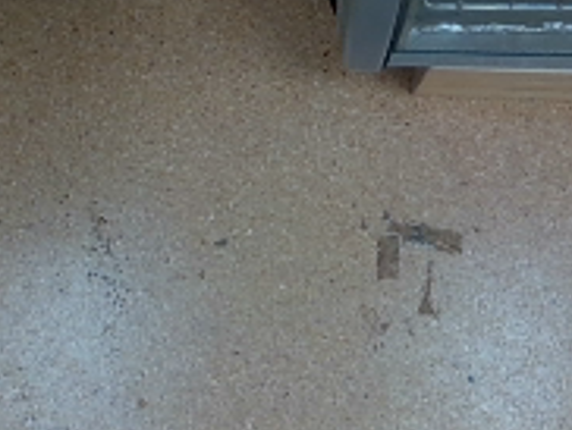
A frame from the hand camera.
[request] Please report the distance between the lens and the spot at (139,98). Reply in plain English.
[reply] Seen from the camera, the spot at (139,98) lies at a depth of 0.515 m.
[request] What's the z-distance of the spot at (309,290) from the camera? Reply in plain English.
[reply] The spot at (309,290) lies at roughly 0.509 m from the camera.
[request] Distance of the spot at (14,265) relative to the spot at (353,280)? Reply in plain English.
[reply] The real-world distance between the spot at (353,280) and the spot at (14,265) is approximately 0.181 m.
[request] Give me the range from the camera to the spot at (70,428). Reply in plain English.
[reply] The distance between the lens and the spot at (70,428) is 0.504 m.
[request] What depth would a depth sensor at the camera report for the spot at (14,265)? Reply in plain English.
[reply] Along the camera's viewing axis, the spot at (14,265) is 0.509 m out.
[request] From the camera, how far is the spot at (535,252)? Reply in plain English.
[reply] The image puts the spot at (535,252) at a depth of 0.512 m.
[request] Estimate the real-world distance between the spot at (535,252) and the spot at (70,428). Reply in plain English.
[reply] Straight-line distance, the spot at (535,252) to the spot at (70,428): 0.263 m.
